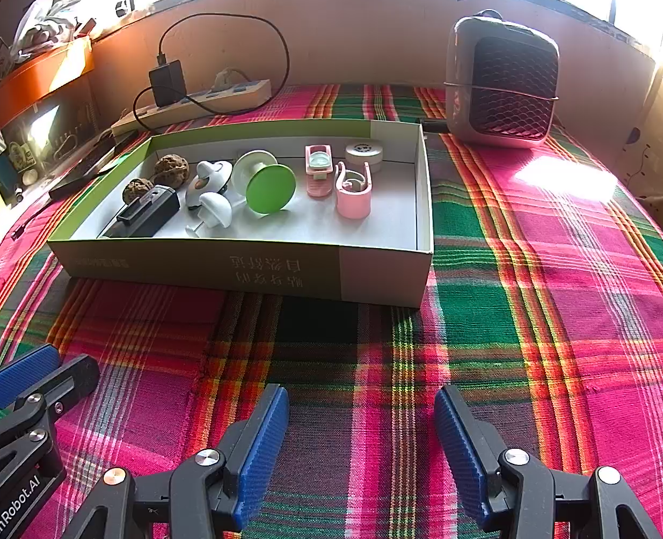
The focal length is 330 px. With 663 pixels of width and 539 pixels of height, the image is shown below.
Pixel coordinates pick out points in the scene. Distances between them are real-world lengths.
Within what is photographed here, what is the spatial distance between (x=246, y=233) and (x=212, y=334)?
72mm

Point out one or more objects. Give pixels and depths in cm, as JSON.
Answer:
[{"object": "green box", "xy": [254, 267], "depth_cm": 14.8}]

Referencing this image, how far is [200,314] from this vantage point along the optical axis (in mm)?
156

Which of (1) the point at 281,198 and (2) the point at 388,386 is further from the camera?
(1) the point at 281,198

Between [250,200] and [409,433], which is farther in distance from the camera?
[250,200]

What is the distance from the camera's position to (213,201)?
18.4 cm

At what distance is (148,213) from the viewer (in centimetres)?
19.7

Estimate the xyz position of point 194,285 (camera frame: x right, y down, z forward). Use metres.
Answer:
(-0.073, 0.007, 0.165)

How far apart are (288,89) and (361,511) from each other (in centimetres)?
53.4

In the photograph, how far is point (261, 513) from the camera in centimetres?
9.1

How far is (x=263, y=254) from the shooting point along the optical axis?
0.462 feet

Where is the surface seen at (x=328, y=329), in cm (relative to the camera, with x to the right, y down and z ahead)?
(-0.2, 2.7, 14.5)

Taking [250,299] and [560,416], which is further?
[250,299]

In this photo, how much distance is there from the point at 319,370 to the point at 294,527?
0.064 metres

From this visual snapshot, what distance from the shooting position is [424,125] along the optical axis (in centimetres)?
31.5

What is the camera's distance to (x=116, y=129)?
0.409m

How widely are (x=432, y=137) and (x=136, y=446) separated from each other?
33.5 cm

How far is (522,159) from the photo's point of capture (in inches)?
10.80
